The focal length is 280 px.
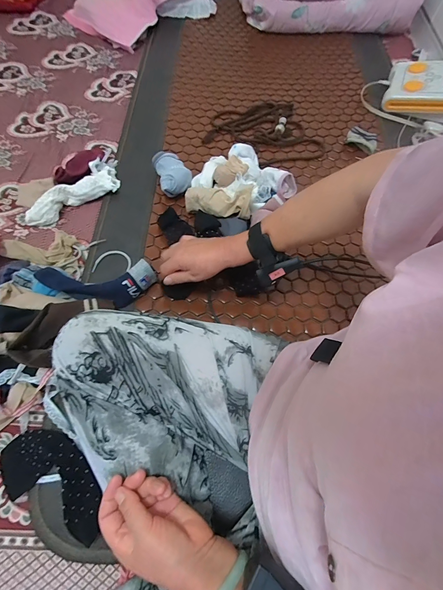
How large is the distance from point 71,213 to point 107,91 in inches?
18.36

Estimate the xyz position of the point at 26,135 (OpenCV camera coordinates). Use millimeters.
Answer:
(-525, -429, 760)

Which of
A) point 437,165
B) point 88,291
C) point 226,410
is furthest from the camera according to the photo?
point 88,291

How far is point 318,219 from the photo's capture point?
360mm

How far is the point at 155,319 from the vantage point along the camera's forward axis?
400 millimetres

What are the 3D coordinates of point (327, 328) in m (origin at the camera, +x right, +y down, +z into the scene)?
(0.200, 0.064, 0.530)

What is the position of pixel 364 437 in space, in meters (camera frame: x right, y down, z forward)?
(0.083, 0.083, 0.164)

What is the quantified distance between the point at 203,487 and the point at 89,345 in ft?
0.88

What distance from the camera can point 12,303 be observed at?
47.7 centimetres

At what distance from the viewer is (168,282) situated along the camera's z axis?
49.4 centimetres

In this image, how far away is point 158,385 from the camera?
1.191 feet

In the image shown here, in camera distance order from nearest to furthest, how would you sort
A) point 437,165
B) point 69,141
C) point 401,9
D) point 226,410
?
point 437,165 → point 226,410 → point 69,141 → point 401,9

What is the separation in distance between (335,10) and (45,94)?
37.21 inches

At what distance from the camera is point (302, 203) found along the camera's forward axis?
36.5 cm

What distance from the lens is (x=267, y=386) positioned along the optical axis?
0.37 meters

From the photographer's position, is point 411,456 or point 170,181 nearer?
point 411,456

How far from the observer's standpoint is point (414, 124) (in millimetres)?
754

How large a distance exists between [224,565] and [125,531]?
11.2cm

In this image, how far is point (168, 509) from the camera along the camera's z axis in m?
0.34

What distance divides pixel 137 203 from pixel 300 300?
41.1 centimetres

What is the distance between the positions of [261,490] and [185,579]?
10.8cm

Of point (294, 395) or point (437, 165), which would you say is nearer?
point (437, 165)

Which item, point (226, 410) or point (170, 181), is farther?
point (170, 181)
